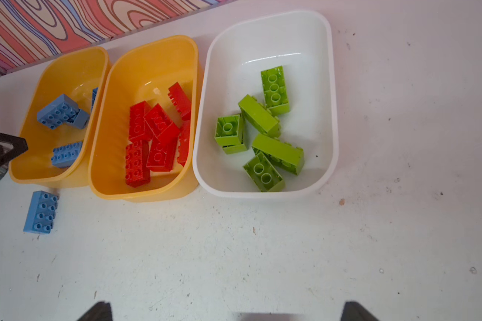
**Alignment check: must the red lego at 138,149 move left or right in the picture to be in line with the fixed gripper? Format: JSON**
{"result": "right"}

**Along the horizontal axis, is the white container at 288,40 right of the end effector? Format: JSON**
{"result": true}

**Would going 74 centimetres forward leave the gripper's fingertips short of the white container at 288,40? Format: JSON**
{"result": false}

